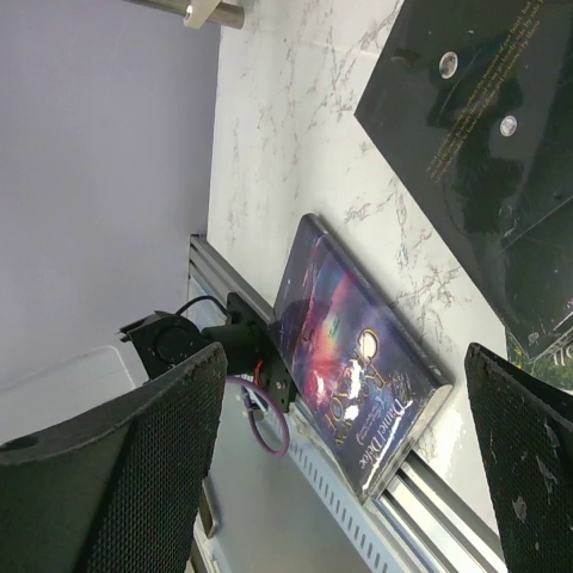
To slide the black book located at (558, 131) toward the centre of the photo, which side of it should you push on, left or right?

Right.

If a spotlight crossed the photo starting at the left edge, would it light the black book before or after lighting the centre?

After.

